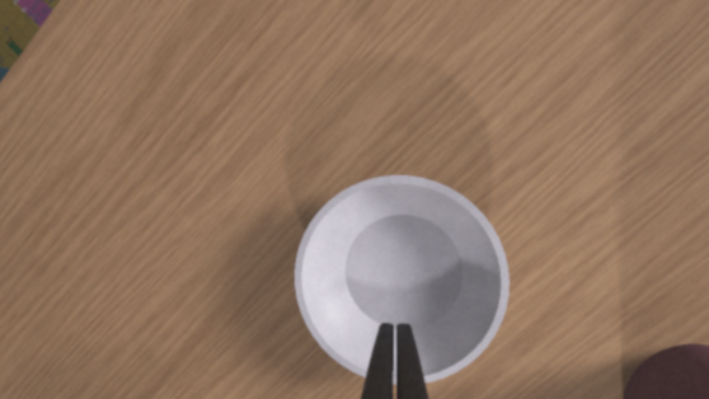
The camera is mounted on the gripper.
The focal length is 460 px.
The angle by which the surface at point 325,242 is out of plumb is 42 deg.
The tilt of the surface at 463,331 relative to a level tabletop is 45 deg.
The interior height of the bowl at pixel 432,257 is 2.1 cm.
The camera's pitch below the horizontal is 77 deg.
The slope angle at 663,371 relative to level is 86 deg.
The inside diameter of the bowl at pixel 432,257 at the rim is 9.7 cm.
